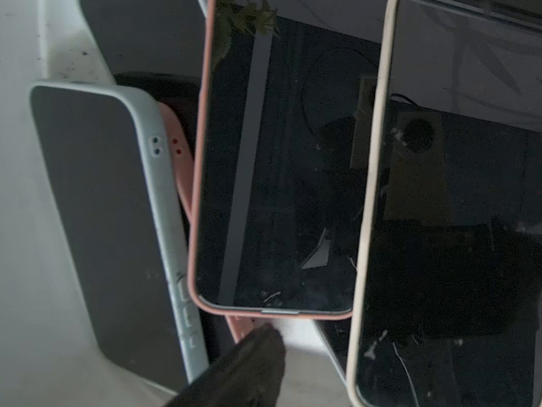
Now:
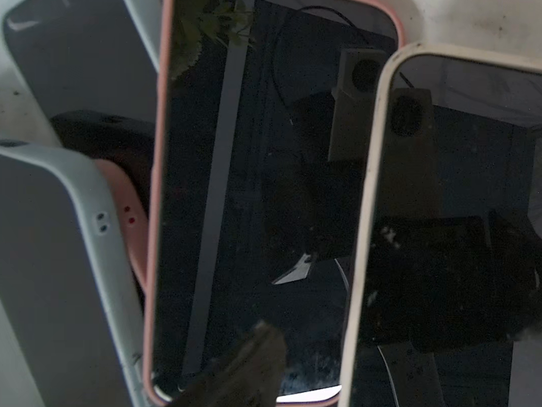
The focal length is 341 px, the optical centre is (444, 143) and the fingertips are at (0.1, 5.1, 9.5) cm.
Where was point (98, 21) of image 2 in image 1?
out of view
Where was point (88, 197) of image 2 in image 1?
[146, 122]
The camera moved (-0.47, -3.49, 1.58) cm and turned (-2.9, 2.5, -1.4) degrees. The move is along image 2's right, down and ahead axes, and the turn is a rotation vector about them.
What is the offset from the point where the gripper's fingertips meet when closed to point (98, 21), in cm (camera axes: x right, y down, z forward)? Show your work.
Same point in image 1: out of view, so can't triangulate
Estimated depth ≈ 11.5 cm
Right of the camera ≈ -11.7 cm
Down from the camera ≈ -3.9 cm
From the fingertips = (right, down, depth) − fingertips = (-11.7, -3.9, 11.5) − (0.1, 5.1, 9.5) = (-11.8, -9.0, 2.0) cm
Between the fingers? no
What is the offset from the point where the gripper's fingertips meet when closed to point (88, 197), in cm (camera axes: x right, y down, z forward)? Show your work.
Same point in image 1: (146, 122)
Lens distortion: small
Corrected for the turn = (146, 122) rotated by (2.9, -2.5, 1.4) degrees = (118, 96)
Shift in y = 96 − 197 = -101 px
Pixels from centre = 96 − 143 = -47 px
Depth = (focal length × move down − pixels from centre × move ahead) / shift = (341 × (-3.49) − (-47) × 1.58) / (-101) = (-1190.09 − (-74.26)) / (-101) = -1115.83 / (-101) = 11.0 cm
Right of the camera ≈ -11.5 cm
Down from the camera ≈ 1.6 cm
From the fingertips = (right, down, depth) − fingertips = (-11.5, 1.6, 11.0) − (0.1, 5.1, 9.5) = (-11.6, -3.5, 1.5) cm
Between the fingers? no
